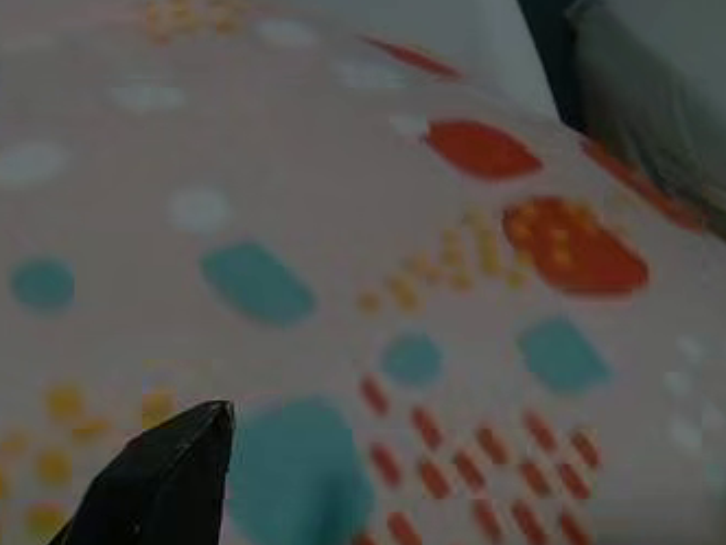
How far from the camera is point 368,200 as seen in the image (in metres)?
0.213

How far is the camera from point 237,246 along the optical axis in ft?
0.660

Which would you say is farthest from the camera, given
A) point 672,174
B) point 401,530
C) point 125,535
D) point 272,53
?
point 672,174

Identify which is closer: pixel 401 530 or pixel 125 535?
pixel 125 535

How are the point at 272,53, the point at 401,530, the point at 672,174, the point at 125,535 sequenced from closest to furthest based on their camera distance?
the point at 125,535, the point at 401,530, the point at 272,53, the point at 672,174

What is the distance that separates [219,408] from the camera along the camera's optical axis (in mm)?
108

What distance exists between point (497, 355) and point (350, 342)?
3.1 cm

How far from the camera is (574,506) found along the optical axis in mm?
159

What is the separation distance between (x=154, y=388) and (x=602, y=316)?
0.310 feet

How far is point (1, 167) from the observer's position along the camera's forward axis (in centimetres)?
22.0

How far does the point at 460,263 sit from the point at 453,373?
1.19 inches

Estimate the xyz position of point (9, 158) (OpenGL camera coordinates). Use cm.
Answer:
(-8.6, 2.7, -22.2)

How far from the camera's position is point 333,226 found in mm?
206

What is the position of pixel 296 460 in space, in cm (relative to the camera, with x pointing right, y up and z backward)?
(-1.3, -3.6, -16.8)

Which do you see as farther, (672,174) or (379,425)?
(672,174)

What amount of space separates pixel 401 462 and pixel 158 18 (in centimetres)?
16.9

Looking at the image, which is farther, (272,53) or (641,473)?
(272,53)

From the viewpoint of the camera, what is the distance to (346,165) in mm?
222

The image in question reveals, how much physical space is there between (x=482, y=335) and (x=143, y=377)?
70mm

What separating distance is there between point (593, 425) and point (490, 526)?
0.096 ft

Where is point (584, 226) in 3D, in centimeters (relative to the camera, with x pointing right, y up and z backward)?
(5.3, 1.1, -20.9)

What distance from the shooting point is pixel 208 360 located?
182 mm

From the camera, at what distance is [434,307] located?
7.50 inches
